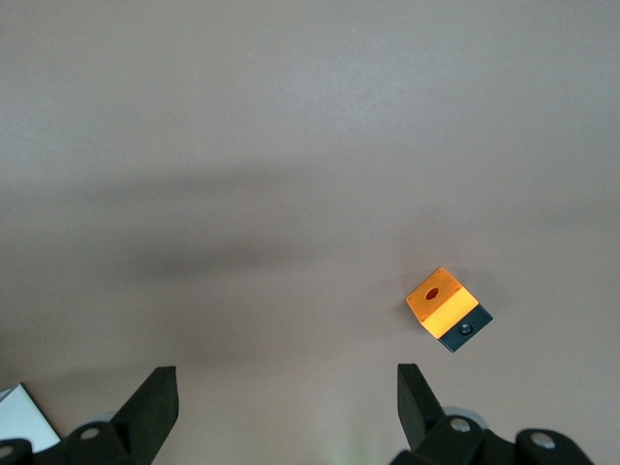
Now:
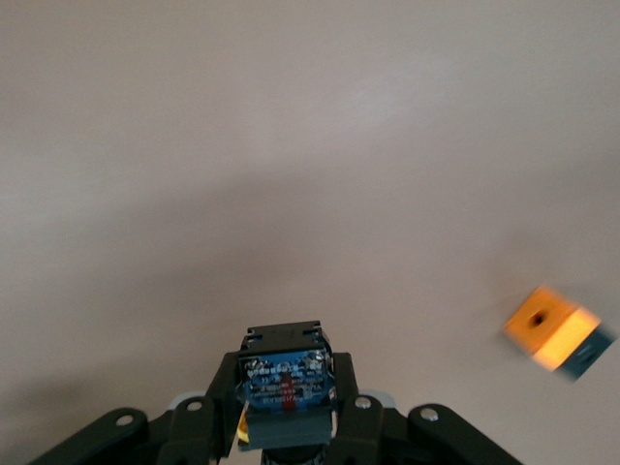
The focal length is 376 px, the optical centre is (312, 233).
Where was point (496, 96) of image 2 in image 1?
[425, 78]
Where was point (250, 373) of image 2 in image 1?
moved
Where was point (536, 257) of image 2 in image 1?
[442, 238]
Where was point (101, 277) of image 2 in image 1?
[18, 192]
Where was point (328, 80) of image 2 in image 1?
[269, 34]
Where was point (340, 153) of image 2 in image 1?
[271, 107]
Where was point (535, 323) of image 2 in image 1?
[430, 297]
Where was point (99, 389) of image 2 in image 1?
[4, 306]
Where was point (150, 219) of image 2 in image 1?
[76, 141]
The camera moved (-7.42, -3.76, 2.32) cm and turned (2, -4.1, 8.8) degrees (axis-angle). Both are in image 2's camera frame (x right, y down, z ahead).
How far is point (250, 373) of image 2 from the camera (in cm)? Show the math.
In image 1: it moved, so can't triangulate
Depth by eye: about 15.0 cm
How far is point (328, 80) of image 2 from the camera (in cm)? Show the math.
In image 1: (269, 34)
Lens distortion: small
Without the rotation = (269, 34) rotated by (-2, 4.1, -8.8) degrees = (268, 59)
Disparity in x = 268 - 328 = -60 px
Pixels from centre = 268 - 312 = -44 px
Depth = (focal length * move right - pixels from centre * move ahead) / disparity = (376 * (-7.42) - (-44) * 2.32) / (-60) = (-2789.92 - (-102.08)) / (-60) = -2687.84 / (-60) = 44.8 cm
